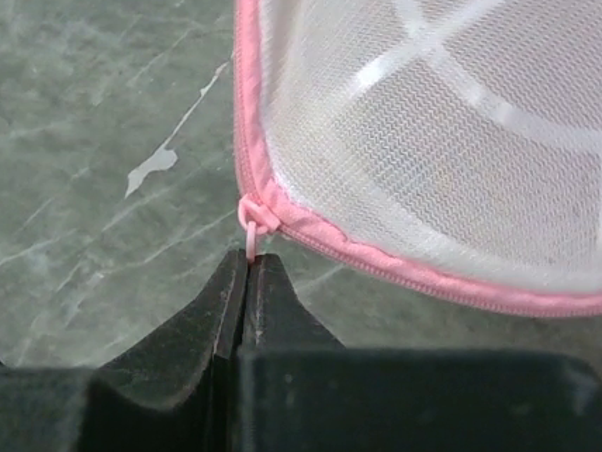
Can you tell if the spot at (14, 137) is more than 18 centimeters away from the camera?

yes

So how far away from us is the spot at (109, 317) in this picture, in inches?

I'd say 11.5 inches.

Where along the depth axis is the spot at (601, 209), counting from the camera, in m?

The spot at (601, 209) sits about 0.132 meters away.

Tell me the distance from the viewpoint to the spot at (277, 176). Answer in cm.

It's about 13.5 centimeters away.

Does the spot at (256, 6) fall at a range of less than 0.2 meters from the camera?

yes

